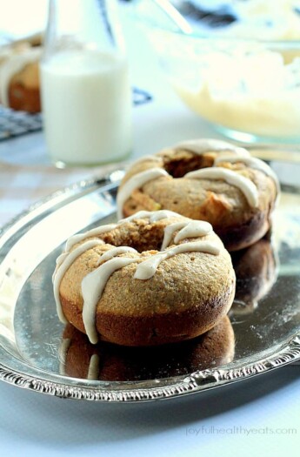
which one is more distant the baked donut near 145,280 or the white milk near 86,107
The white milk is further away.
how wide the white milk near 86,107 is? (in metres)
Approximately 0.058 m.
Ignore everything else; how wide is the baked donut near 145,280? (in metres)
Around 0.082 m across.
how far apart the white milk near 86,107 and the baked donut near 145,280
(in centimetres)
I get 27.2 cm.
